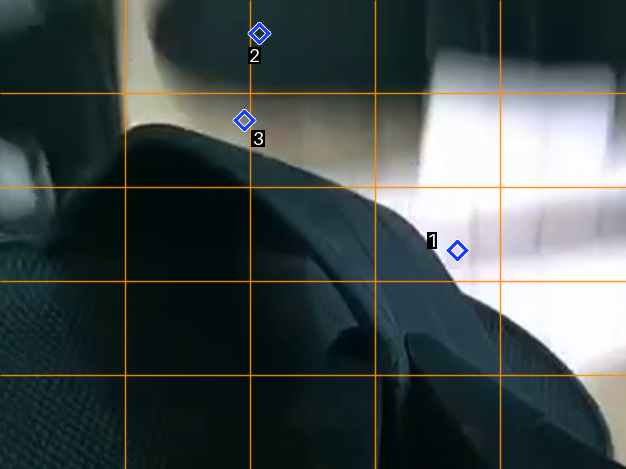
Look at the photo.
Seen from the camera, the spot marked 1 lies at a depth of 29 centimeters.
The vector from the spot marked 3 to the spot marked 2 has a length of 5 centimeters.
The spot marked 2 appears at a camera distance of 36 centimeters.
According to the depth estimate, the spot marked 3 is 37 centimeters from the camera.
